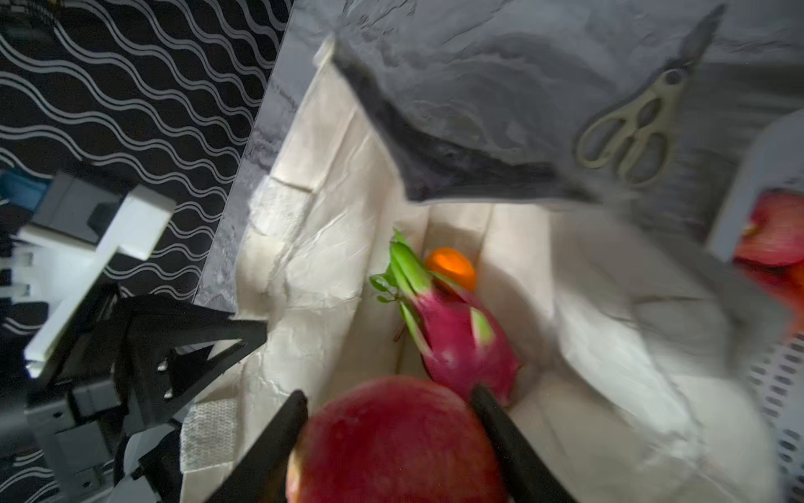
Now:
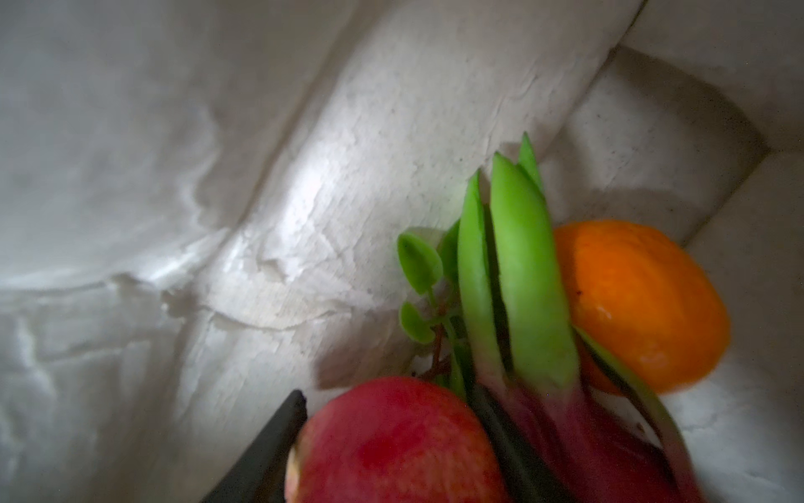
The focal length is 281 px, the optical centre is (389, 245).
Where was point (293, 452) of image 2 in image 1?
on the gripper
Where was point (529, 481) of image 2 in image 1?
on the gripper
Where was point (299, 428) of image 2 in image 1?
on the gripper
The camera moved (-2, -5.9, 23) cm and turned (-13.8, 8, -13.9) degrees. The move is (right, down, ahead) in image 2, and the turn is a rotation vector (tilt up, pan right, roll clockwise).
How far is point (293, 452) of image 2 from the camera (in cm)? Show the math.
Match in image 1: it moves with the camera, so can't triangulate
Depth ≈ 7.7 cm
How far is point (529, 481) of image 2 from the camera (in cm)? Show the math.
Match in image 1: it moves with the camera, so can't triangulate
Depth ≈ 6.1 cm
